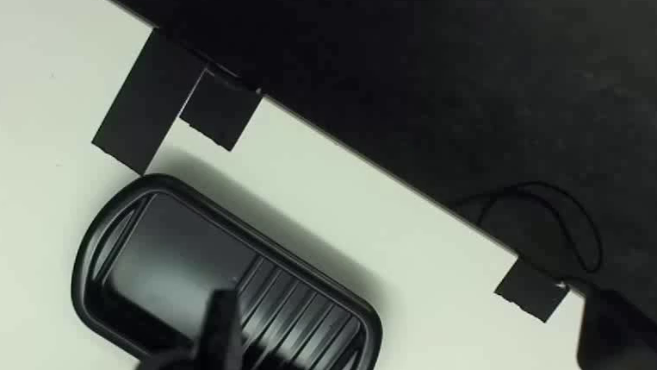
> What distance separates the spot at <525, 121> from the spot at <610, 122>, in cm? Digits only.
16.2
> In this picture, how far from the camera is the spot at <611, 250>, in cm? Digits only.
134.3
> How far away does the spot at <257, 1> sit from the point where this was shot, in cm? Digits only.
128.3
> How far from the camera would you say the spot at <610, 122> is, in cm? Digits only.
129.7
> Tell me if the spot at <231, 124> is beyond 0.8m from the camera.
No.
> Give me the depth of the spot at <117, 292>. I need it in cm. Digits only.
53.8
